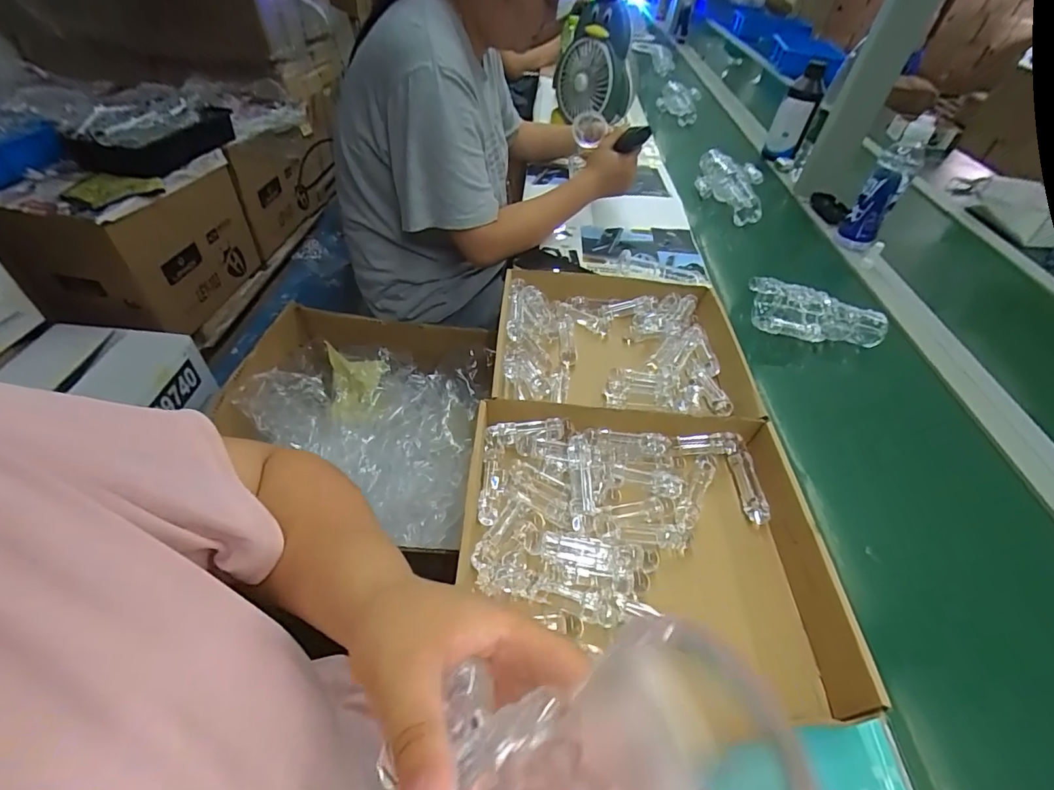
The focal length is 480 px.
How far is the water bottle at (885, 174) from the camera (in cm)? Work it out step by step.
Edge pixels: (931, 115), (846, 248)
Real span ≈ 30.2 cm
Apparent span = √((931 − 846)² + (248 − 115)²) = 158 px
Depth = focal length × real span / apparent span = 480 × 30.2 / 158 = 91.7 cm
